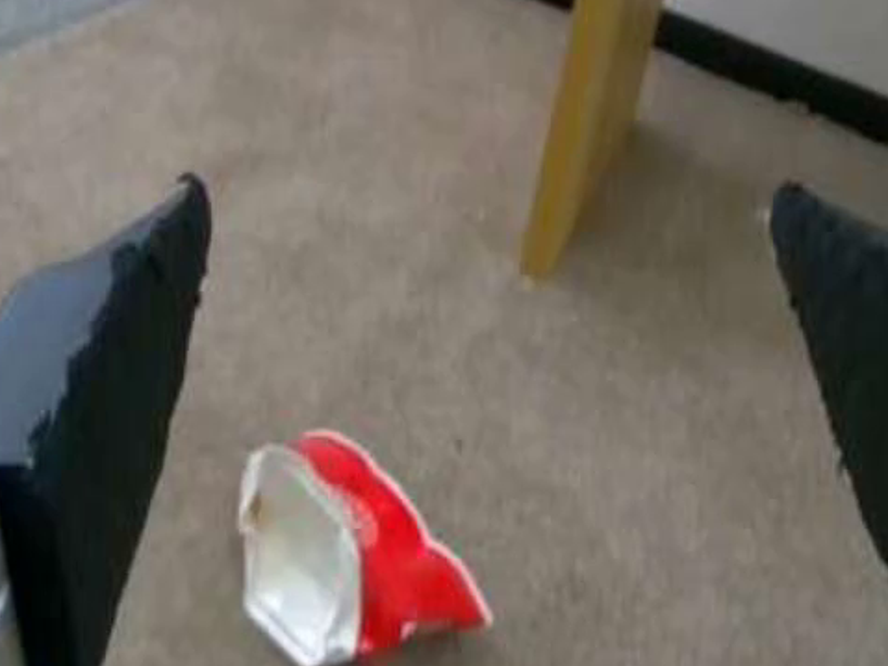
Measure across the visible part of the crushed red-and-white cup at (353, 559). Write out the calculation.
Actual span ≈ 13.4 cm
Edge pixels: (320, 431), (378, 652)
Span in pixels = √((378 - 320)² + (652 - 431)²) = 228 px
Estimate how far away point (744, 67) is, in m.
1.27
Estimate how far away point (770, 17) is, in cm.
124.2
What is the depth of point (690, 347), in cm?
76.5
